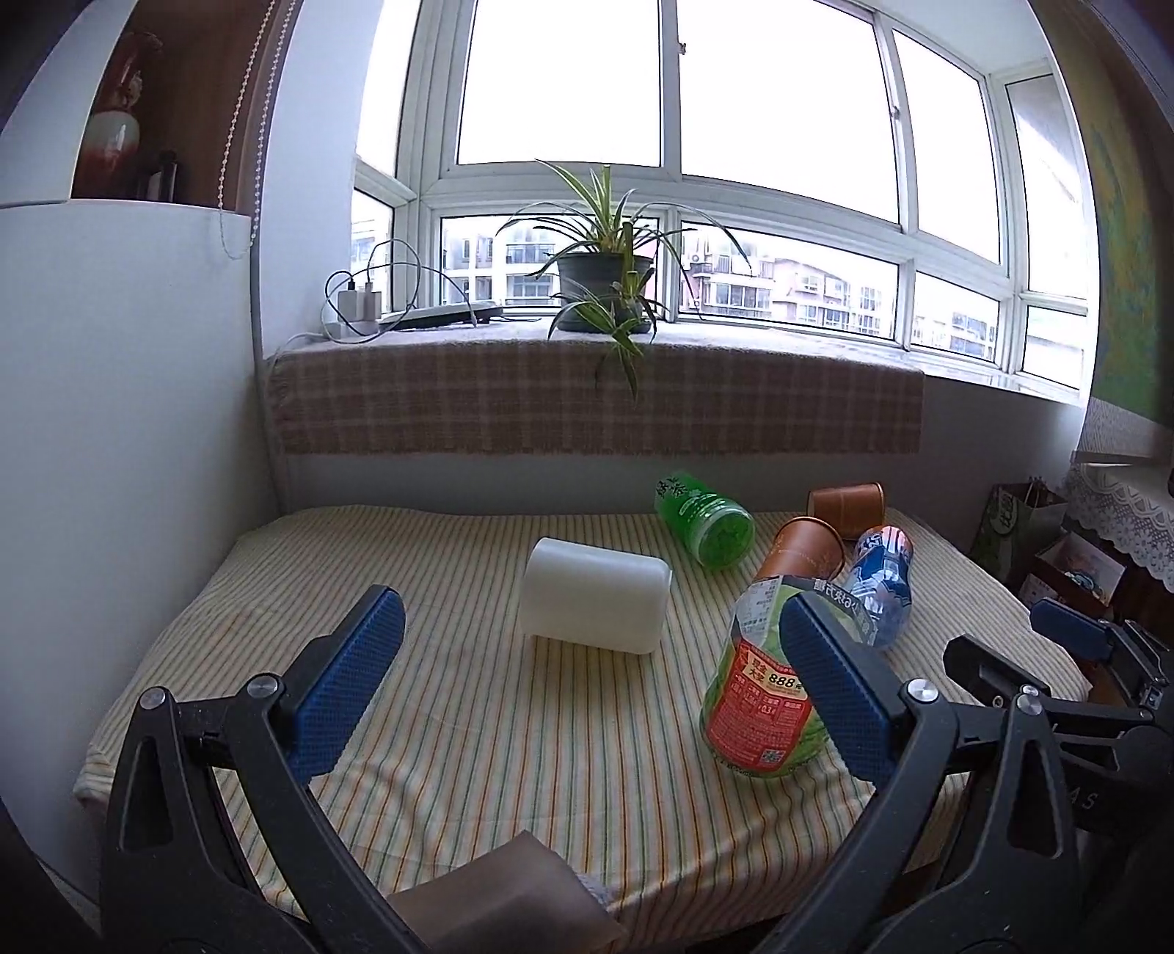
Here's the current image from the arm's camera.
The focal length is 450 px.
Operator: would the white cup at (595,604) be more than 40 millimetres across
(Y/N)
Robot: Y
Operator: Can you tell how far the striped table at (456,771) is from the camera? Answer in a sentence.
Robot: The distance between the lens and the striped table at (456,771) is 207 millimetres.
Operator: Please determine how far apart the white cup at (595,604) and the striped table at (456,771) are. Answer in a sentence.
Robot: From the white cup at (595,604) to the striped table at (456,771) it is 141 millimetres.
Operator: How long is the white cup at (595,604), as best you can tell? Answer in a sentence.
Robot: The longest visible dimension of the white cup at (595,604) is 100 millimetres.
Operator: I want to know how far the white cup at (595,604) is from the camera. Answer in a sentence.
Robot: The z-distance from the camera to the white cup at (595,604) is 286 millimetres.
